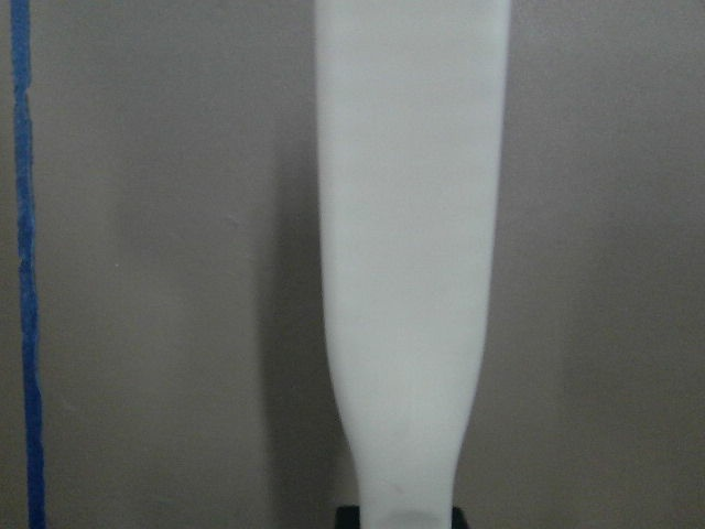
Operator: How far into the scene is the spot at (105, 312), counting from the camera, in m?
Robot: 0.268 m
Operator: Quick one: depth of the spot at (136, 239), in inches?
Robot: 10.4 in
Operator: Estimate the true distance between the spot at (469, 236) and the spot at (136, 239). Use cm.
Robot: 20.4 cm
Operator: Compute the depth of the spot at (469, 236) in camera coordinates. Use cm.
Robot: 11.3 cm
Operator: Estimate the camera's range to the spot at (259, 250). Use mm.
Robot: 261 mm
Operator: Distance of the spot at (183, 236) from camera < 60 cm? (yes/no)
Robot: yes
